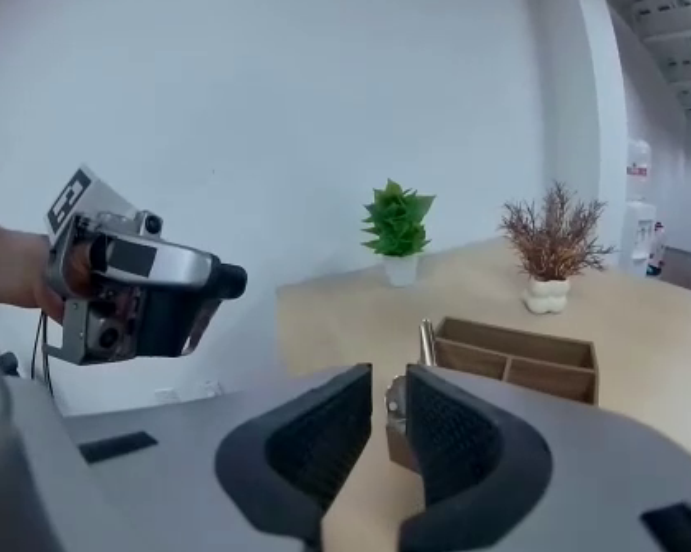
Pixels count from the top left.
Prompt: What depth does the camera see the point at (320, 30) at? A rough figure will do. Write numbers in words.
Response: Fifty-nine centimetres

Prompt: Camera distance of the point at (274, 88)? A rough figure will do. Write numbers in words.
Response: Sixty-three centimetres

Prompt: i need the depth for the point at (427, 308)
A rough figure will do. Write numbers in words.
Response: Fifty-six centimetres

Prompt: Now find how far the point at (584, 135) is from the point at (274, 88). A rough figure will do. Write numbers in words.
Response: One hundred forty-three centimetres

Prompt: In this picture, how far from the camera is the point at (517, 180)? A rough figure will do. Write numbers in words.
Response: Ninety-five centimetres

Prompt: Less than 40 centimetres from the camera: is that where the point at (584, 135) is? Return a boolean.
Response: False

Prompt: Estimate the distance between the camera and the point at (302, 147). A rough figure will do. Write numbers in words.
Response: Seventy-two centimetres

